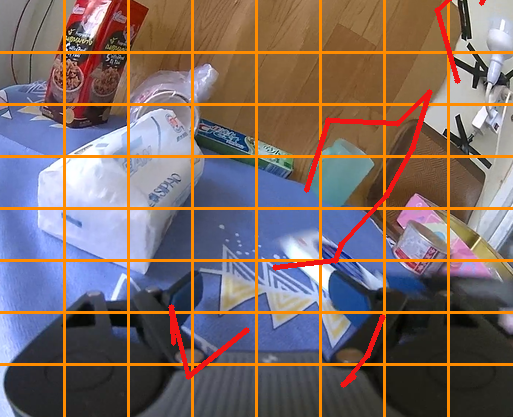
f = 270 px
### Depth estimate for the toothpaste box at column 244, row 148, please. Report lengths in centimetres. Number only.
44.0

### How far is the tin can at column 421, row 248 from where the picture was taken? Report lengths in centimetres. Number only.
32.4

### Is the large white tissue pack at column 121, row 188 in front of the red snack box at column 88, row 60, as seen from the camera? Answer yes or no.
Yes

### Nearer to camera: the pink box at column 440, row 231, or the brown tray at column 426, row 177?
pink box

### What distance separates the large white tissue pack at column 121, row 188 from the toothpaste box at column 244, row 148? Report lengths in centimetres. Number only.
32.2

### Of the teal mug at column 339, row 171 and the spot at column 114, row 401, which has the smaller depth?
spot at column 114, row 401

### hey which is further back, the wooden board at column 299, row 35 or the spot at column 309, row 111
spot at column 309, row 111

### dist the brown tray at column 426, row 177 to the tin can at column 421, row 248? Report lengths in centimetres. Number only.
28.0

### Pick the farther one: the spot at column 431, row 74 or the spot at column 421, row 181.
spot at column 421, row 181

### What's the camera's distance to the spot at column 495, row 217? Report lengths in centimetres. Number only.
58.5

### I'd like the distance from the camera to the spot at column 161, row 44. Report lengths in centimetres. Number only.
41.1

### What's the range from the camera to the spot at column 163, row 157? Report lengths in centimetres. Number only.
19.4

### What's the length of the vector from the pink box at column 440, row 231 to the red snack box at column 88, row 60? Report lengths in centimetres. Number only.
58.8

